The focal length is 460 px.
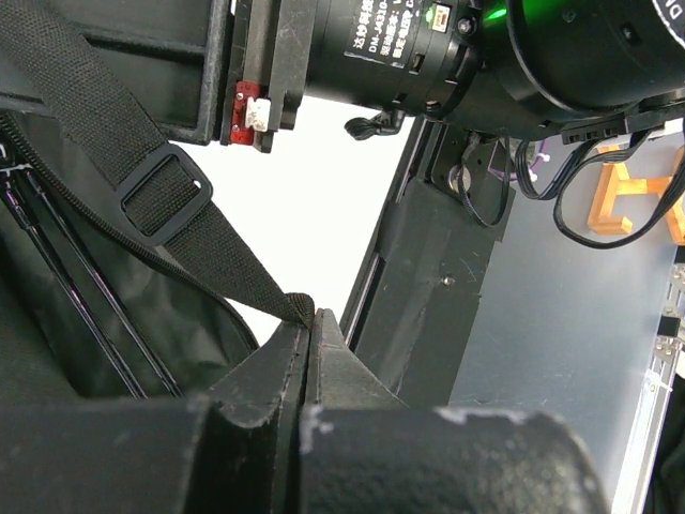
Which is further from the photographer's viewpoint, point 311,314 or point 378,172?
point 378,172

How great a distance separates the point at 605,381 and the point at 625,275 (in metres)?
0.153

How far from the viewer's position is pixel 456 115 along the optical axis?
176 millimetres

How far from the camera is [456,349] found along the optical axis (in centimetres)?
50.0

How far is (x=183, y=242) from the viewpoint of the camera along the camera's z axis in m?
0.129

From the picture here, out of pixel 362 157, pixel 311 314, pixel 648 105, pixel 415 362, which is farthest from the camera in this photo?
pixel 415 362

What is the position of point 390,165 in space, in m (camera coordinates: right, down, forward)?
(0.046, -0.089, 0.454)

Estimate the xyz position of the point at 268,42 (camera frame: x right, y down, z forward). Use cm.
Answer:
(-2.2, -6.4, 13.8)

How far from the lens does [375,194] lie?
446mm

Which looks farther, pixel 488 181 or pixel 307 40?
pixel 488 181

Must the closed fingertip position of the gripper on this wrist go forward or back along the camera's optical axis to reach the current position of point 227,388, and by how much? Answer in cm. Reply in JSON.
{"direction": "back", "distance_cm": 6.7}

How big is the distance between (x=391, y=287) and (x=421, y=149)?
143 mm

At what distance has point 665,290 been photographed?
2.385 ft

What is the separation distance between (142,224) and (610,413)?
72.6 cm

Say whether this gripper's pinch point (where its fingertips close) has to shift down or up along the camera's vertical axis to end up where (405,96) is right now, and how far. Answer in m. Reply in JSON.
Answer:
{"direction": "up", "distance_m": 0.076}

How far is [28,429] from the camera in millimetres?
32

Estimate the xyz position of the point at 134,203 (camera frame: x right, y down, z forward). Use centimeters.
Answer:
(-5.8, -1.5, 12.7)

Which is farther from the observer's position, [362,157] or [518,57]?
[362,157]

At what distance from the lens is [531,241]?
0.560 m

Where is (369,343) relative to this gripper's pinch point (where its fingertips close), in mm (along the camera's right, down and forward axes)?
(36, 64, 298)

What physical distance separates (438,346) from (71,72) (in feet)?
1.406

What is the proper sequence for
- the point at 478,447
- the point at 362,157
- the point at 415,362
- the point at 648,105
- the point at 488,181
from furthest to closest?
the point at 488,181, the point at 415,362, the point at 362,157, the point at 648,105, the point at 478,447

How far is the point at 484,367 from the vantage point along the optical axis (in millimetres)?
525

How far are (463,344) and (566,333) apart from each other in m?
0.185

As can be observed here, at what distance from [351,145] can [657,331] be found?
23.54 inches

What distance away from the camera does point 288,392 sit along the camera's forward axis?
0.267 ft

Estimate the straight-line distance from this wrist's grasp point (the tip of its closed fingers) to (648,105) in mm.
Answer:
156
